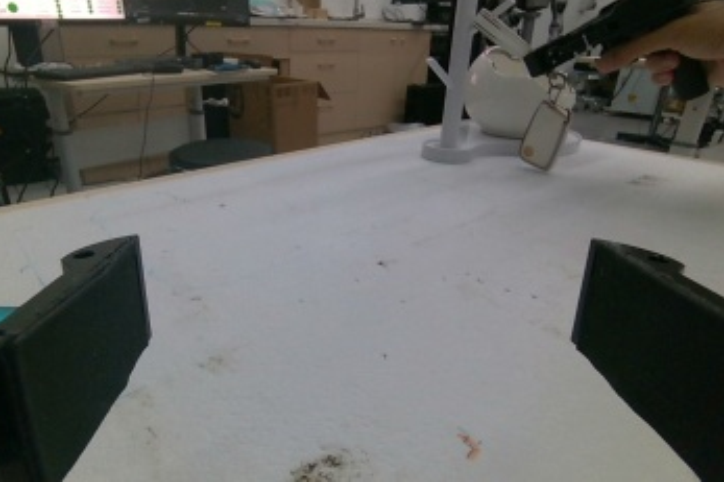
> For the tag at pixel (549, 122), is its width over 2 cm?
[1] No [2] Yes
[2] Yes
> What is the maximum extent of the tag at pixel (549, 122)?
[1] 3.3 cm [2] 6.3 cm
[2] 6.3 cm
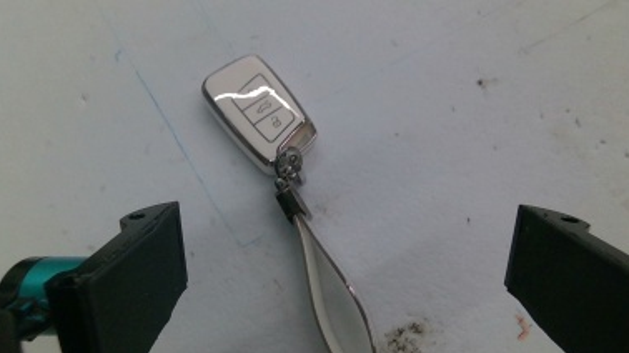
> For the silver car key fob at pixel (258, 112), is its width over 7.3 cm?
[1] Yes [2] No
[2] No
